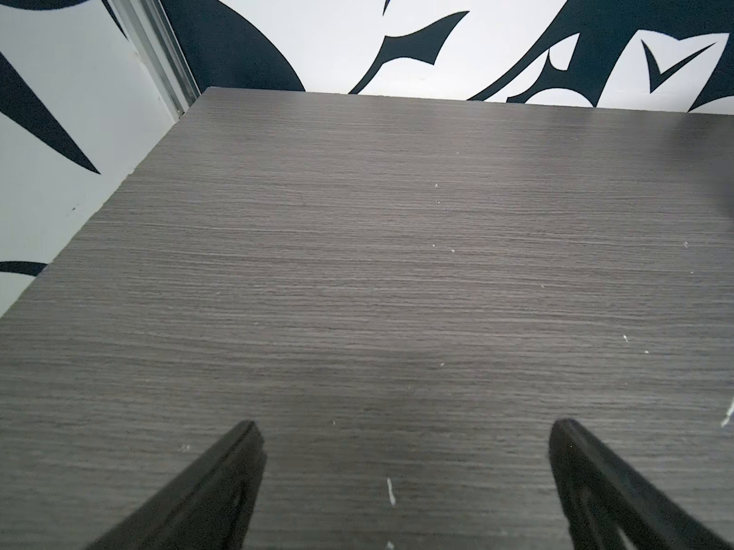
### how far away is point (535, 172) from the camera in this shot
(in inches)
11.1 inches

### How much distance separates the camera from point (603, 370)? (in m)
0.167 meters

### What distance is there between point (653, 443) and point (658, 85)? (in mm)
436 millimeters

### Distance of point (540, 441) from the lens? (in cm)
15.0 centimeters

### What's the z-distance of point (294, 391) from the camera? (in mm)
174 millimeters

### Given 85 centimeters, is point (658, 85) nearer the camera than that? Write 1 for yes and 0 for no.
1

